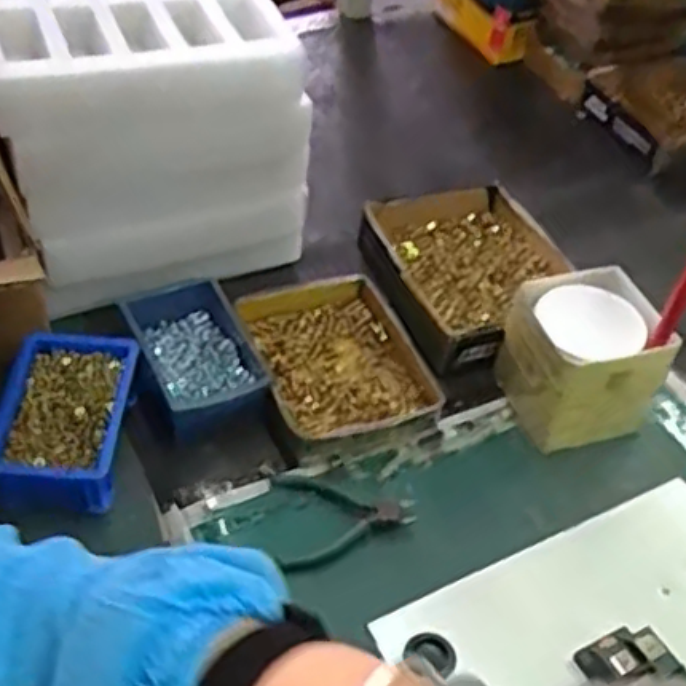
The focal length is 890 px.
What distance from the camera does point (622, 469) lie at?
2.581 ft

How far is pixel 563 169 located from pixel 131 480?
0.68 meters

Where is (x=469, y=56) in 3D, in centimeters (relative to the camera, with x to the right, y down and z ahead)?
(18.7, -42.2, 131.5)

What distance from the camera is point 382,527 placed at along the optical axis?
27.58 inches

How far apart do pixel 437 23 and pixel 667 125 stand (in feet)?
1.29

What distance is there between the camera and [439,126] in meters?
1.11

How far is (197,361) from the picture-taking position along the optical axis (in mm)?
788

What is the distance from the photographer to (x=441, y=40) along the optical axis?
1322 mm

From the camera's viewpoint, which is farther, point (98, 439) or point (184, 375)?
point (184, 375)

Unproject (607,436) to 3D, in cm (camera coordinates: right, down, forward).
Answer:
(23.2, 8.2, 78.8)

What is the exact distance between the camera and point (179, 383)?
2.478 ft

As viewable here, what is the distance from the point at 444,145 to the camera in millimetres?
1098

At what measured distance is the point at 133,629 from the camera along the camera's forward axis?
11.55 inches

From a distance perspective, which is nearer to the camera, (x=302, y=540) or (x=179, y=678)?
(x=179, y=678)

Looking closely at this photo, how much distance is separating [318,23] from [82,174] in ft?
2.34

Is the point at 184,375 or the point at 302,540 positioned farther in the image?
the point at 184,375

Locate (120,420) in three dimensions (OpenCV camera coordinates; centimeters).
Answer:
(-17.7, 6.1, 70.0)

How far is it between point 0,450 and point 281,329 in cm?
28.1

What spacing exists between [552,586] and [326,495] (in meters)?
0.22

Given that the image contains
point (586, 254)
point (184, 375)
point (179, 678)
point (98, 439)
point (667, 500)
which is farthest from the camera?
point (586, 254)

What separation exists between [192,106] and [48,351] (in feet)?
0.77

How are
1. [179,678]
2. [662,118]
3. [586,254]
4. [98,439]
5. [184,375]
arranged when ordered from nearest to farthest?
[179,678] → [98,439] → [184,375] → [586,254] → [662,118]

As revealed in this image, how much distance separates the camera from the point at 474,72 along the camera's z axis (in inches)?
50.09
